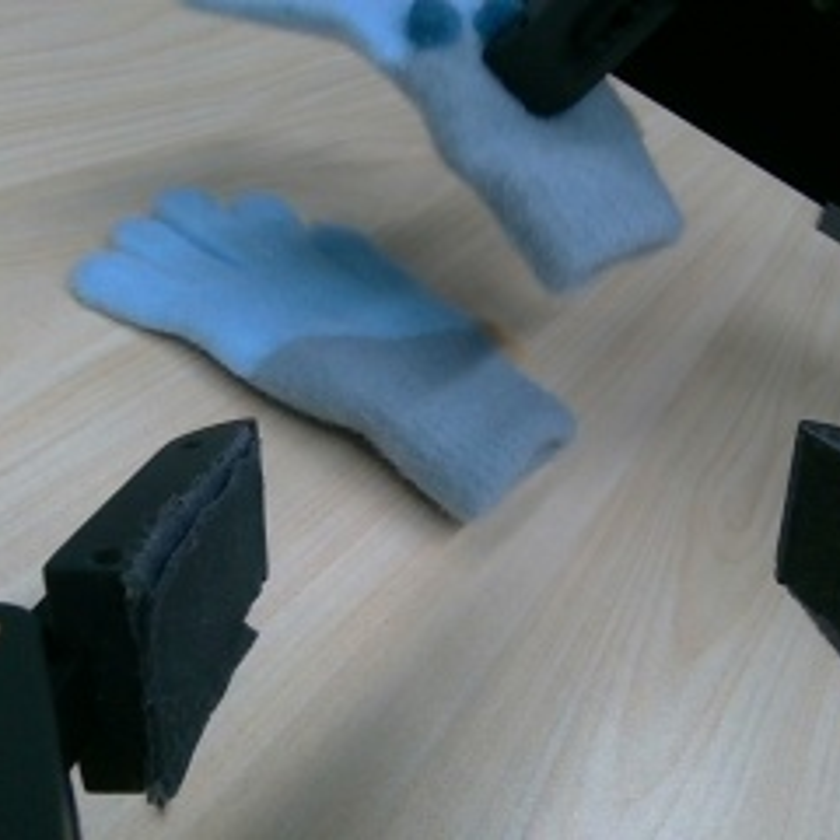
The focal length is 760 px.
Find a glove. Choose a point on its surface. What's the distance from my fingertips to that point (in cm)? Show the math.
Where the fingertips would meet: pixel (523, 470), depth ≈ 11.4 cm
Glove: pixel (274, 288), depth ≈ 20.7 cm
Ahead = object depth - fingertip depth = 20.7 - 11.4 = 9.3 cm
Right of the fingertips ≈ -6.0 cm
Down from the fingertips ≈ -4.3 cm
Straight-line distance = √(ahead² + right² + down²) = √(9.3² + (-6.0)² + (-4.3)²) = 11.9 cm
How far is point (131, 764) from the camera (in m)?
0.07
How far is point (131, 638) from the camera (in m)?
0.07
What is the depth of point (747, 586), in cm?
20.9
